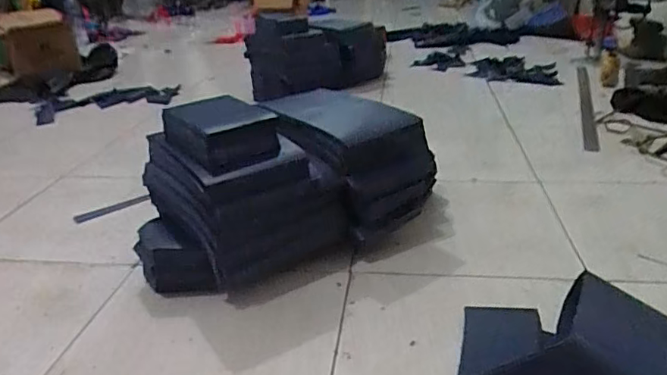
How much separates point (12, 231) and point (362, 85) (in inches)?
52.54

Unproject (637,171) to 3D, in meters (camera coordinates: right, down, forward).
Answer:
(0.715, -0.038, 1.276)

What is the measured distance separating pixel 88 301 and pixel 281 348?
36.2cm

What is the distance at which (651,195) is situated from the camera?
1.17 metres

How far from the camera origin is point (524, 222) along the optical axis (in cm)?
105.1

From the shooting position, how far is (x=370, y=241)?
3.178ft

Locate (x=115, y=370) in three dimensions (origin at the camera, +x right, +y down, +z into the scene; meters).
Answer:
(-0.303, 0.254, 0.754)

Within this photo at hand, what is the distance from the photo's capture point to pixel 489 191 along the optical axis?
3.946 feet

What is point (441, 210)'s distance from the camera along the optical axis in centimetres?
110.6

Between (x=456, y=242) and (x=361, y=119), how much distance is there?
0.29 metres

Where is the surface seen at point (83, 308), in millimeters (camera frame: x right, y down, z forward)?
(-411, 199, 889)

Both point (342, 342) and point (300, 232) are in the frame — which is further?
point (300, 232)

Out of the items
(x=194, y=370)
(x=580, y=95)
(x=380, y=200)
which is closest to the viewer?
(x=194, y=370)

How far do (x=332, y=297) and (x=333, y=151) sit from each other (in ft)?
0.79

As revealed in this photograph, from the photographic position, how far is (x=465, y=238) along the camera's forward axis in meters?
1.03

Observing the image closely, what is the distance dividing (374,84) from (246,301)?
55.06 inches

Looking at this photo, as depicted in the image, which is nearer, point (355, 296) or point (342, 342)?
point (342, 342)

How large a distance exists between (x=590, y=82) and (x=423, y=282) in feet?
4.48

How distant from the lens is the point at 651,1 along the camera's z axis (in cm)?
209.7

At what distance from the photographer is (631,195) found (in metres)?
1.17

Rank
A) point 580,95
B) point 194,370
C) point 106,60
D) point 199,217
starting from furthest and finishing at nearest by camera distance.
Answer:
point 106,60 → point 580,95 → point 199,217 → point 194,370

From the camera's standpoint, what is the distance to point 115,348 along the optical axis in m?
0.80

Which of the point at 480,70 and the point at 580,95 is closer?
the point at 580,95
